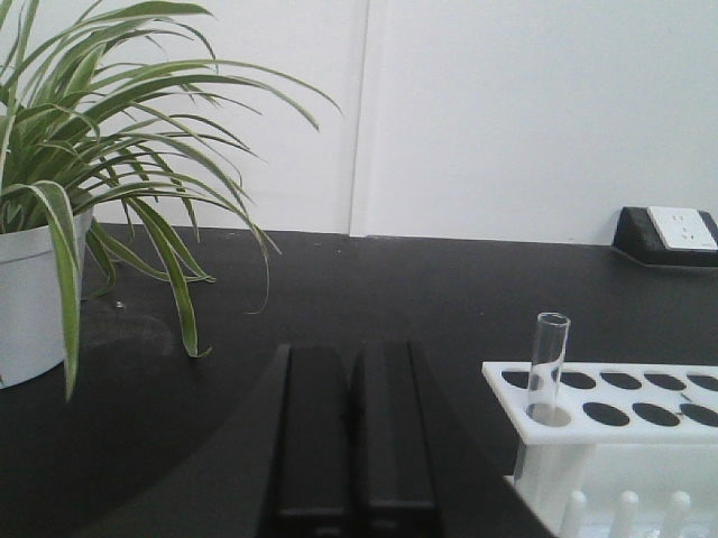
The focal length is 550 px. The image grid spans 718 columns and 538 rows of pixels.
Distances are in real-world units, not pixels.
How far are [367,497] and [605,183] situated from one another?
91.9 cm

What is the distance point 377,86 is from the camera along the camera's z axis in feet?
2.61

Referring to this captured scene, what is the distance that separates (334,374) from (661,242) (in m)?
0.88

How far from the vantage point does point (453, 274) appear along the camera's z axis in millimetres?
735

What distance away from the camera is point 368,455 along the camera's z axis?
0.08 metres

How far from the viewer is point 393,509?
7.1 cm

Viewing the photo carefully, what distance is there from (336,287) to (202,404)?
0.864 ft

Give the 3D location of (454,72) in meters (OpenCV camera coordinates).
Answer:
(0.157, -0.251, 0.802)

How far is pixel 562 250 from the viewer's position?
0.87m

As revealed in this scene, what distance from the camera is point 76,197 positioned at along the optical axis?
43.4 cm

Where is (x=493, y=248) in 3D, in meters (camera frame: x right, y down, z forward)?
(0.226, 0.003, 0.855)

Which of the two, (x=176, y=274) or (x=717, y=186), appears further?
(x=717, y=186)

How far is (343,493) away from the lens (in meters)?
0.08

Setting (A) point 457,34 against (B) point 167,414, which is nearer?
(B) point 167,414

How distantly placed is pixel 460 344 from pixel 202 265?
33.3 cm

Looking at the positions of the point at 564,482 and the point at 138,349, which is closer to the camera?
the point at 564,482

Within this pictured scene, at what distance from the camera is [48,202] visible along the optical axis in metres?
0.33
